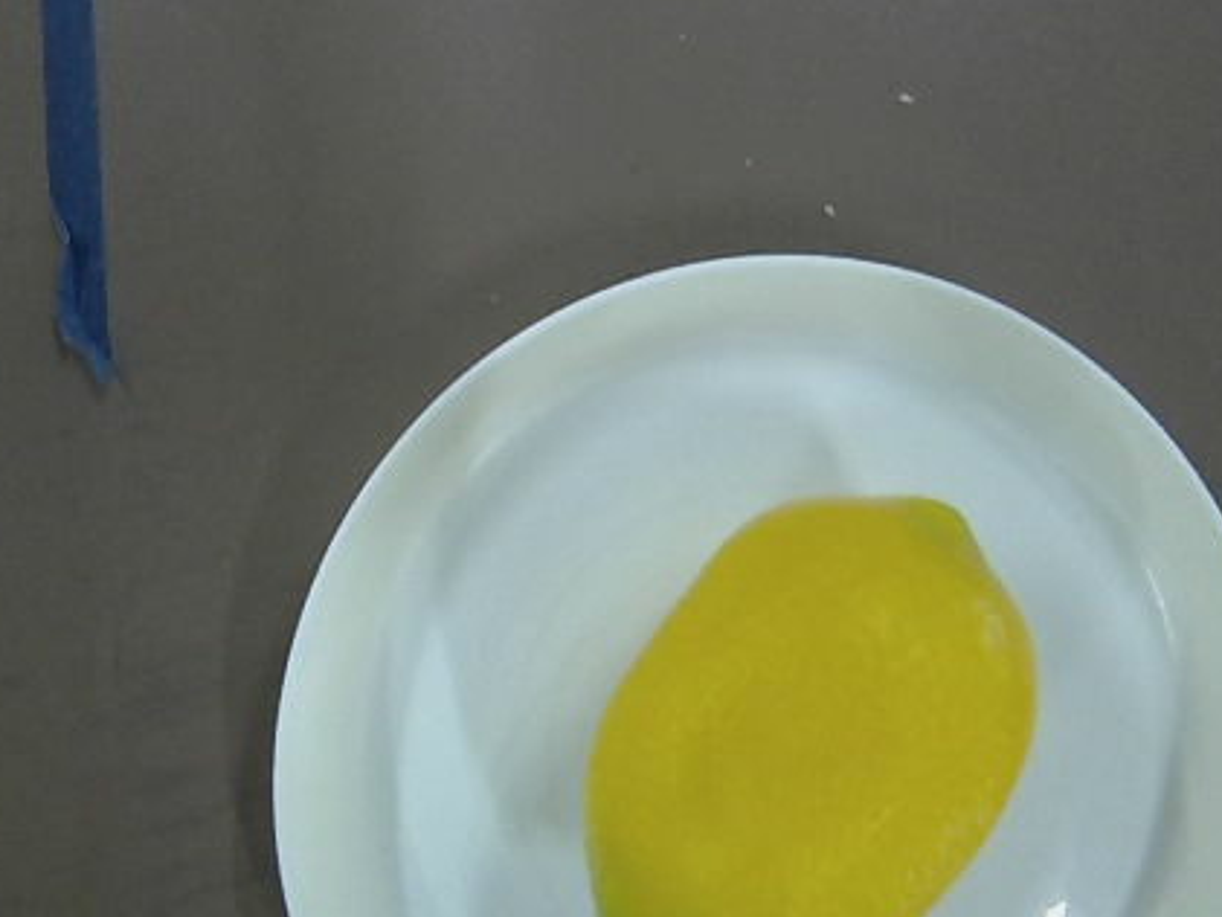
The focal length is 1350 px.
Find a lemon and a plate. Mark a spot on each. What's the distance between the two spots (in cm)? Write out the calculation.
Lemon: pixel (811, 750), depth ≈ 20.6 cm
Plate: pixel (521, 544), depth ≈ 25.4 cm
Difference in the image plane ≈ 5.5 cm
Depth difference = 25.4 - 20.6 = 4.8 cm
Distance = √(difference in the image plane² + depth difference²) = √(5.5² + 4.8²) = 7.3 cm
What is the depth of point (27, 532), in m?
0.255
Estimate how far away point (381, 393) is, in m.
0.260
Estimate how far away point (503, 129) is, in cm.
26.3
